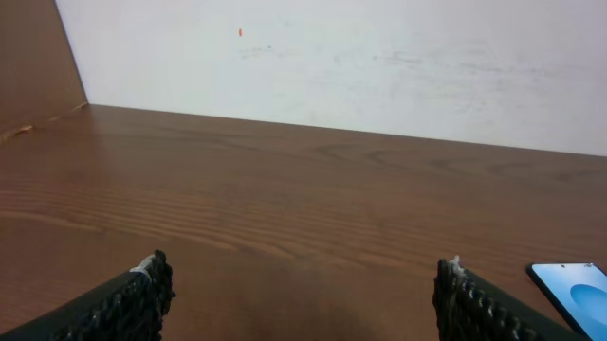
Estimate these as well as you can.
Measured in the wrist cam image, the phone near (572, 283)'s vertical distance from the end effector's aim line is sixteen centimetres down.
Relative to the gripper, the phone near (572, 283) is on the right.
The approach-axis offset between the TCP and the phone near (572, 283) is fifteen centimetres.
